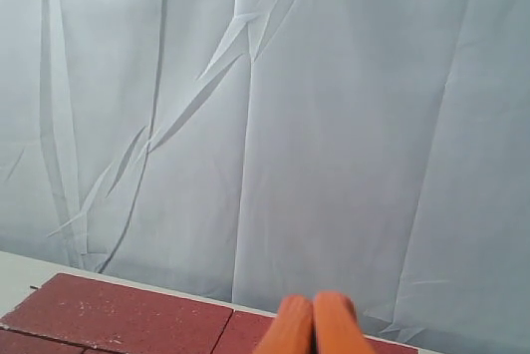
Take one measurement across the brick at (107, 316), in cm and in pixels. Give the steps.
Actual span ≈ 23.4 cm
Endpoints: (26, 299), (217, 339)
Span in the image = √((217 - 26)² + (339 - 299)²) = 195 px
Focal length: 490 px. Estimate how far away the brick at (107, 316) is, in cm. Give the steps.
Depth = focal length · actual span / span in the image = 490 · 23.4 / 195 = 58.8 cm
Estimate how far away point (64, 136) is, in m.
0.731
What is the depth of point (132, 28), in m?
0.650
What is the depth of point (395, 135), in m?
0.628
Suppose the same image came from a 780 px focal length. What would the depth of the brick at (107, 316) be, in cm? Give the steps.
Depth = focal length · actual span / span in the image = 780 · 23.4 / 195 = 93.6 cm
